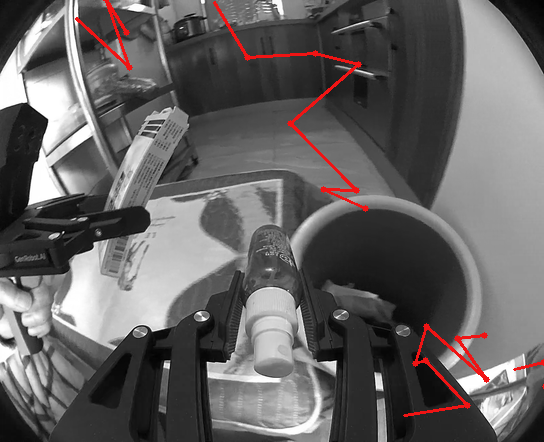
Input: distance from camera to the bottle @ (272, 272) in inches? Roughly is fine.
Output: roughly 3 inches
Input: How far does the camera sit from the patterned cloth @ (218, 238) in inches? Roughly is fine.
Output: roughly 12 inches
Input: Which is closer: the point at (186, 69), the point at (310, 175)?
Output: the point at (310, 175)
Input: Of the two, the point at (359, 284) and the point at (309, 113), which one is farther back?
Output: the point at (309, 113)
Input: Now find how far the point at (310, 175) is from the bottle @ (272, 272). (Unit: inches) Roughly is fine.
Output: roughly 30 inches
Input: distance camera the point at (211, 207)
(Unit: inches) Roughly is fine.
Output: roughly 14 inches
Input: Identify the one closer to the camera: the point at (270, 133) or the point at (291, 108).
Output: the point at (270, 133)
